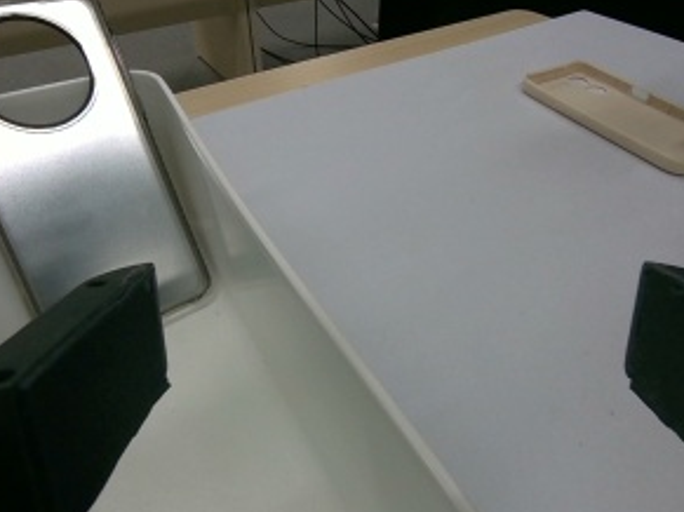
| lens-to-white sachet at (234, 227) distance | not in view |
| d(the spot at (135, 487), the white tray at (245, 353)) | 71 mm |
